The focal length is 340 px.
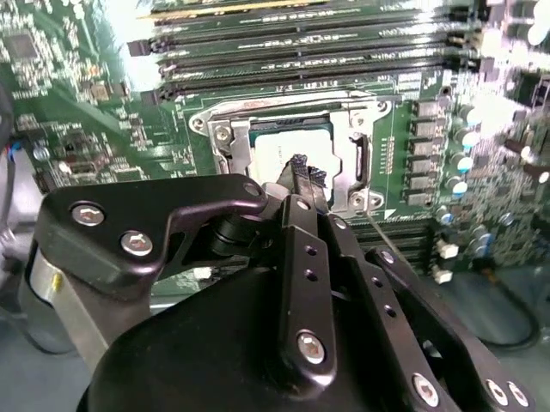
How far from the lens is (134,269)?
2.61 inches

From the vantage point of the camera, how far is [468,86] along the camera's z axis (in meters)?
0.168

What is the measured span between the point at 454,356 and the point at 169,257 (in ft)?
0.263

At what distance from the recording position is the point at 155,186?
0.090m

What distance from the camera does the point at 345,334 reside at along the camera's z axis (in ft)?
0.261

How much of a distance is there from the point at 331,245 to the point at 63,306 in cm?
7.5

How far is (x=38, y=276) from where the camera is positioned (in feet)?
0.240

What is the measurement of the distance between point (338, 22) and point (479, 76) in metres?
0.076

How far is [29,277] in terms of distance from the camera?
0.076 m

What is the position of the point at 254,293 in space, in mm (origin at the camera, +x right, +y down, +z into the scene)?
(-4, 21, 79)

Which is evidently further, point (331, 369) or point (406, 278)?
point (406, 278)

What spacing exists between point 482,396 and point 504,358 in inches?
5.31

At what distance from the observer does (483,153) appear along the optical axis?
18.6 centimetres

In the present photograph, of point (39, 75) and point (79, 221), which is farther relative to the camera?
point (39, 75)

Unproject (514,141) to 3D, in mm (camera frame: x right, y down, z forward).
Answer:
(128, -34, 180)

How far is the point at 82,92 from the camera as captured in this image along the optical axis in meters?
0.167
